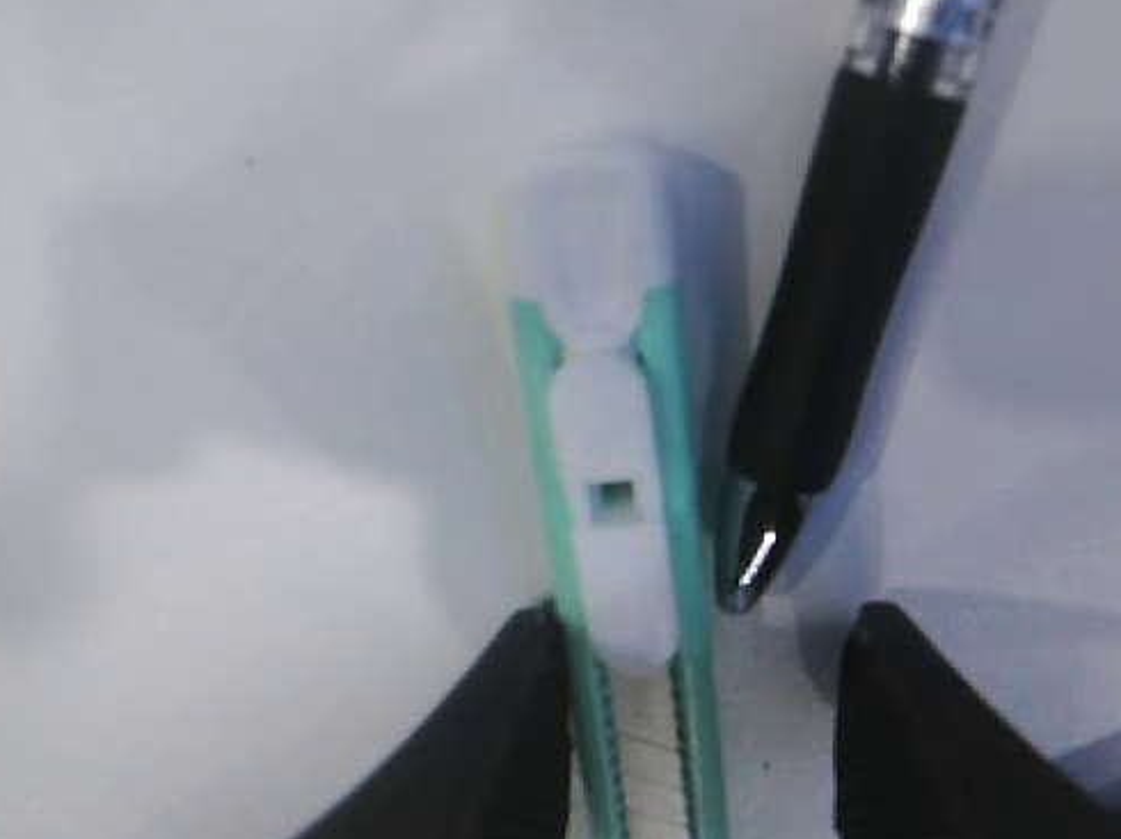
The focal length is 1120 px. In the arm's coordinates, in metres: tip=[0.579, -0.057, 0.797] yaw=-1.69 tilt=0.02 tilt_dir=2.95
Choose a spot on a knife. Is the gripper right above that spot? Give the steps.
Knife: at (625, 654)
Going straight down, the gripper lands at: (696, 640)
Error right in the picture ≈ -0.007 m
Error up in the picture ≈ 0.005 m
Picture right, in the arm's axes = (cos(yaw), sin(yaw)) = (cos(-1.69), sin(-1.69)) = (-0.119, -0.993)
Picture up, in the arm's axes = (-sin(yaw), cos(yaw)) = (0.993, -0.119)
Move = error right · picture right + error up · picture up = -0.007 · (-0.119, -0.993) + 0.005 · (0.993, -0.119) = (0.006, 0.006) m
Goal = tip + move = (0.579, -0.057) + (0.006, 0.006) = (0.585, -0.051) m
Distance to move = √(0.006² + 0.006²) = 0.008 m
Lined up (within 0.02 m)? 0.008 < 0.02, so yes
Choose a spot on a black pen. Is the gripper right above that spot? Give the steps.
Black pen: at (854, 291)
Going straight down, the gripper lands at: (696, 640)
Error right in the picture ≈ 0.014 m
Error up in the picture ≈ 0.040 m
Picture right, in the arm's axes = (cos(yaw), sin(yaw)) = (cos(-1.69), sin(-1.69)) = (-0.119, -0.993)
Picture up, in the arm's axes = (-sin(yaw), cos(yaw)) = (0.993, -0.119)
Move = error right · picture right + error up · picture up = 0.014 · (-0.119, -0.993) + 0.040 · (0.993, -0.119) = (0.038, -0.019) m
Goal = tip + move = (0.579, -0.057) + (0.038, -0.019) = (0.617, -0.076) m
Distance to move = √(0.038² + (-0.019)²) = 0.042 m
Lined up (within 0.02 m)? 0.042 ≥ 0.02, so no
